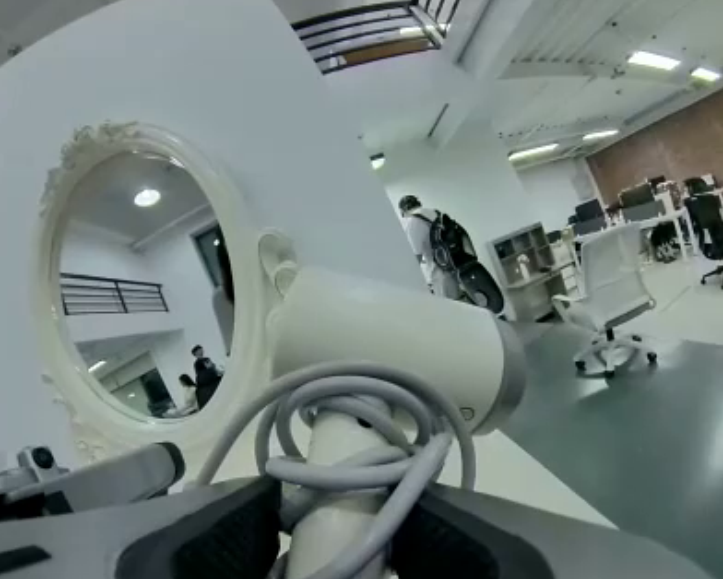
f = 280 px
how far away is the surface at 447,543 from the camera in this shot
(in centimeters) approx. 6.0 centimeters
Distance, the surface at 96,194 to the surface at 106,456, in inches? approx. 22.5 inches
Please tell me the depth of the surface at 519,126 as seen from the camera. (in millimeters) approx. 3570 millimeters
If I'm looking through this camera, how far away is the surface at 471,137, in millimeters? approx. 3494 millimeters
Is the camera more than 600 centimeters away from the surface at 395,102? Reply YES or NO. NO
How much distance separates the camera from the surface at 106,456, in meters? approx. 0.374 meters
